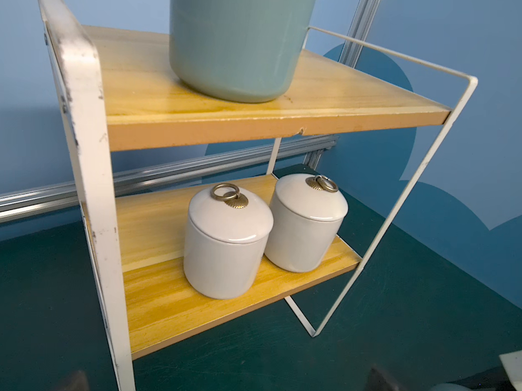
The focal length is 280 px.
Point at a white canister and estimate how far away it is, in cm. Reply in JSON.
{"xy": [229, 225], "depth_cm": 21.8}
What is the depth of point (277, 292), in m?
0.275
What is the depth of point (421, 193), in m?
0.703
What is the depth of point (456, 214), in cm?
65.4
